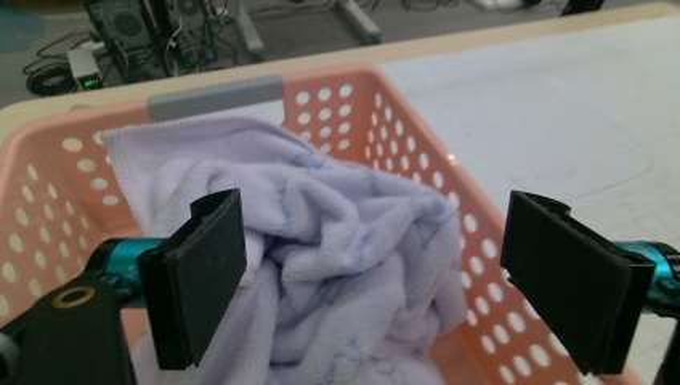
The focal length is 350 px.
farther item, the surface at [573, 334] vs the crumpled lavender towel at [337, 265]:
the crumpled lavender towel at [337, 265]
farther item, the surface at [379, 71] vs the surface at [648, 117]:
the surface at [648, 117]
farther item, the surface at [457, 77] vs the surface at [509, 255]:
the surface at [457, 77]
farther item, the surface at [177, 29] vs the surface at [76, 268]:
the surface at [177, 29]
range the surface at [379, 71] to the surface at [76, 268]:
0.217 m
